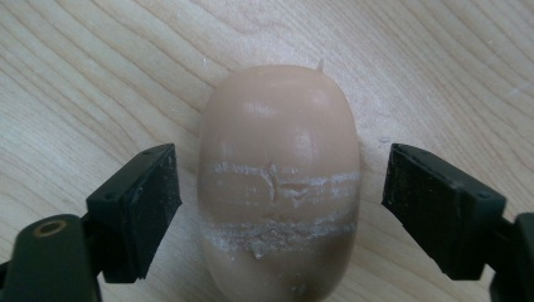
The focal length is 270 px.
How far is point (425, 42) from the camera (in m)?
0.107
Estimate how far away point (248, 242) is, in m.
0.078
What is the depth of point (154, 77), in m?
0.107
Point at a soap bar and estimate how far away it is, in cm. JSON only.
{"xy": [278, 179], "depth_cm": 7.5}
